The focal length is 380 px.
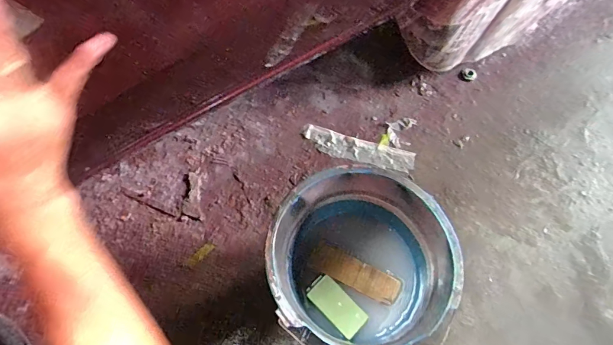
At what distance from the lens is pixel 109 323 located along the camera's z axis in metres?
0.318

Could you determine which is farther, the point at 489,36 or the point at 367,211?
the point at 489,36

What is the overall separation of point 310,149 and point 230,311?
0.377m

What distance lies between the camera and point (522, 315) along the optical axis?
0.615 metres

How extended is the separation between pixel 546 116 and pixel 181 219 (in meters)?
0.818

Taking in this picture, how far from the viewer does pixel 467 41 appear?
76.8cm

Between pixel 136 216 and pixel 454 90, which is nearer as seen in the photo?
pixel 136 216

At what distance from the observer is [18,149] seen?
11.01 inches

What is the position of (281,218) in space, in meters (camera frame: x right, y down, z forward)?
(-0.036, 0.067, 0.553)

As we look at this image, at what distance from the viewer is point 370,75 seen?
0.875m

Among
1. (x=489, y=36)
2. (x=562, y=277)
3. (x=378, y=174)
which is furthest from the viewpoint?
(x=489, y=36)

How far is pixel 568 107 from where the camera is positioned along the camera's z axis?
33.01 inches

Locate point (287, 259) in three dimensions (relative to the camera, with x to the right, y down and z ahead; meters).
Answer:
(-0.030, 0.140, 0.610)

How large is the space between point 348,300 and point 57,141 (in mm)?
458

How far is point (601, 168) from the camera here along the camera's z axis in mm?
769

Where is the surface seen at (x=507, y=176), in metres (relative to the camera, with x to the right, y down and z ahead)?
(0.415, 0.008, 0.788)

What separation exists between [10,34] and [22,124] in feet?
0.204

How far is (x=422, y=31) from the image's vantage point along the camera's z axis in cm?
70.2

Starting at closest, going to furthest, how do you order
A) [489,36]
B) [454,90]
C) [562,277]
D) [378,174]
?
[378,174]
[562,277]
[489,36]
[454,90]

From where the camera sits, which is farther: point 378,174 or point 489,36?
point 489,36

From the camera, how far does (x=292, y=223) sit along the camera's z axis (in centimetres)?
60.1

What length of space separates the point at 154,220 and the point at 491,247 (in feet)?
2.226

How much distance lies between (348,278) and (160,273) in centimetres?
37.6
